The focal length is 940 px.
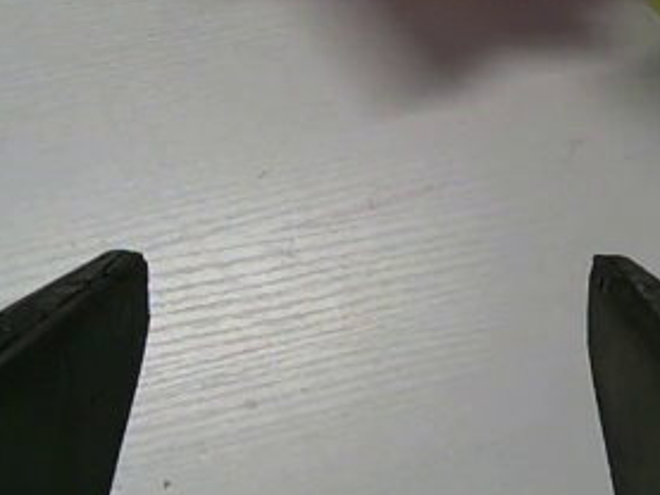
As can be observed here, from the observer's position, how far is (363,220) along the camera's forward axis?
397 millimetres

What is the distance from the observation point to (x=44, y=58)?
399mm

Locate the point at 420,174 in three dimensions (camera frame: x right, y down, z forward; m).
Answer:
(0.040, -0.032, 0.408)

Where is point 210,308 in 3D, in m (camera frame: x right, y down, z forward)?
(-0.046, 0.023, 0.376)

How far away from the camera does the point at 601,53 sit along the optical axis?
44.3 cm

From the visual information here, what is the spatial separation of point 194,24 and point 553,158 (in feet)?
0.567

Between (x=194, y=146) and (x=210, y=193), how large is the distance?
2.2 centimetres

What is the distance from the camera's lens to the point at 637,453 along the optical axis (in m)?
0.117

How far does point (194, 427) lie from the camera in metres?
0.360

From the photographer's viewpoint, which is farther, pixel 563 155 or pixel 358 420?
pixel 563 155

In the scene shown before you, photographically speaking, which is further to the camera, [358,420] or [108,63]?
[108,63]

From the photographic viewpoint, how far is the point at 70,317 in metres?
0.119

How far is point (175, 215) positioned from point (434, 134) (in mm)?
119

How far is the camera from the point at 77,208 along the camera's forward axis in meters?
0.381

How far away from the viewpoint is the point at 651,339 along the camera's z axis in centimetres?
10.8

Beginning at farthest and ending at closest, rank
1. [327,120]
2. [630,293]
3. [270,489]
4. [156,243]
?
[327,120]
[156,243]
[270,489]
[630,293]

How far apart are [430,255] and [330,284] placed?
0.045 m

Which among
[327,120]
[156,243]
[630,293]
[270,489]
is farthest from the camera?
[327,120]

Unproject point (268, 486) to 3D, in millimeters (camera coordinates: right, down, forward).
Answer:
(-22, 88, 358)

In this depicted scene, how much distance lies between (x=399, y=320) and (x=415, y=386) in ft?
0.091

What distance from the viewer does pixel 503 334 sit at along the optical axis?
39.0 cm

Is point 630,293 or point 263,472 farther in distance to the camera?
point 263,472

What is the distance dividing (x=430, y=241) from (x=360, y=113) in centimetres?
6.6
